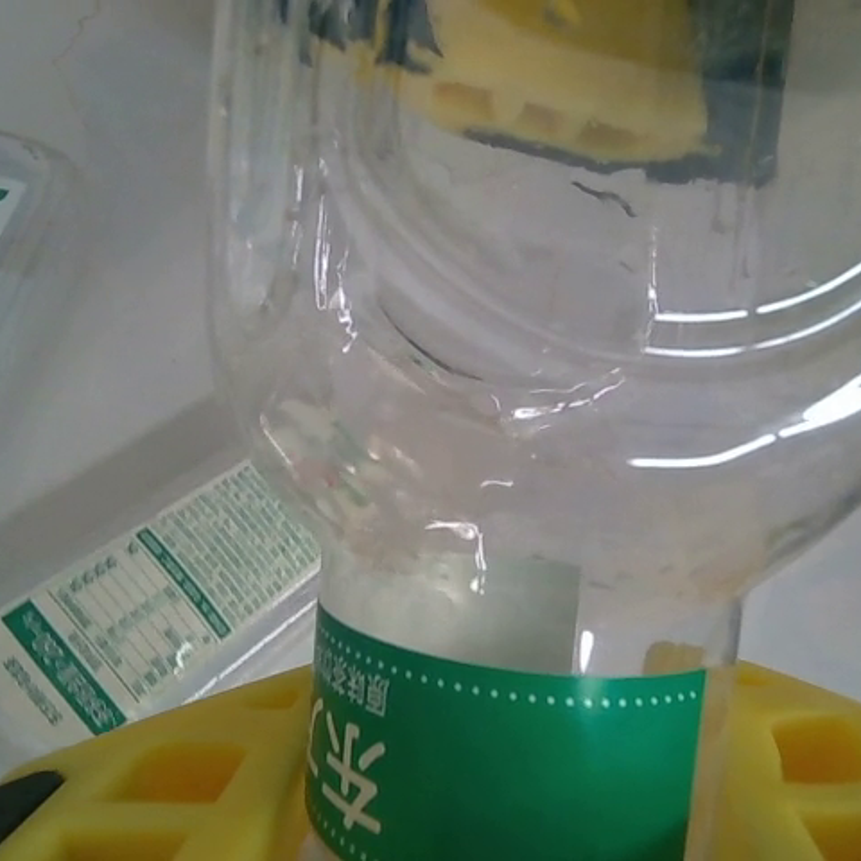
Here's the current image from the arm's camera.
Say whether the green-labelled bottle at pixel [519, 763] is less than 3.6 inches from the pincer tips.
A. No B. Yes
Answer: B. Yes
